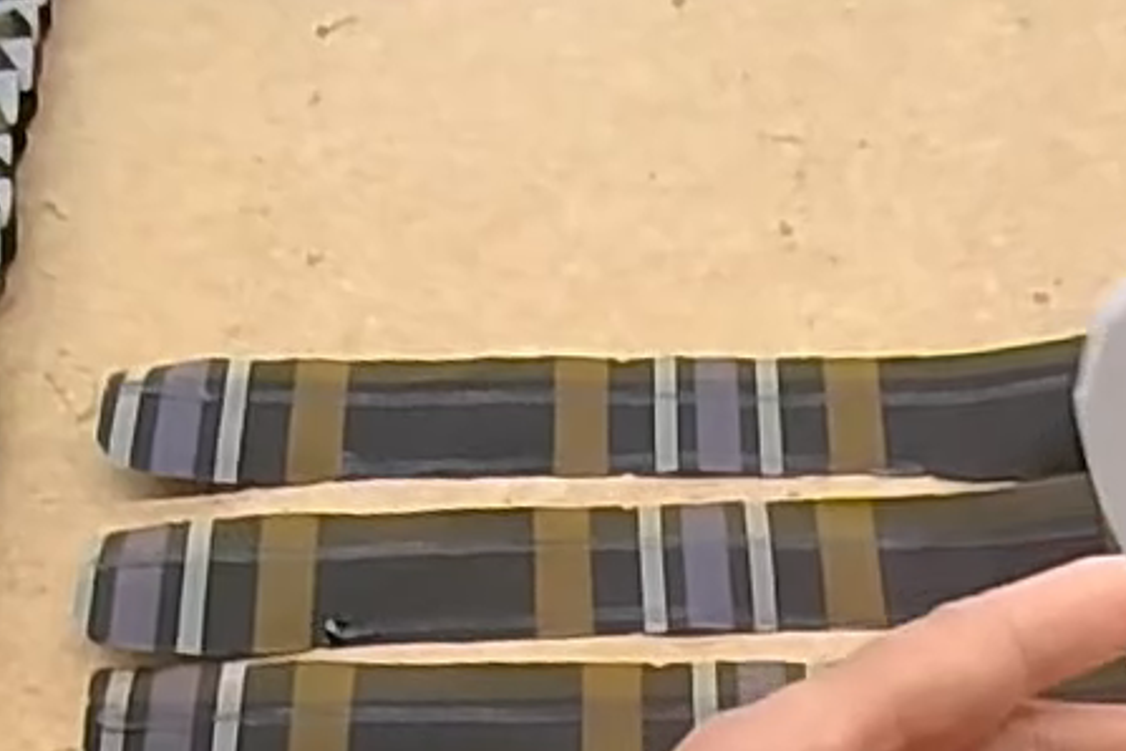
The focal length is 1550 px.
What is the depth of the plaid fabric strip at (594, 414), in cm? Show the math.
Opposite edges: (96, 433), (1073, 408)
Actual span ≈ 24.6 cm
Span in pixels = √((1073 - 96)² + (433 - 408)²) = 977 px
Depth = focal length · actual span / span in pixels = 1550 · 24.6 / 977 = 39.0 cm
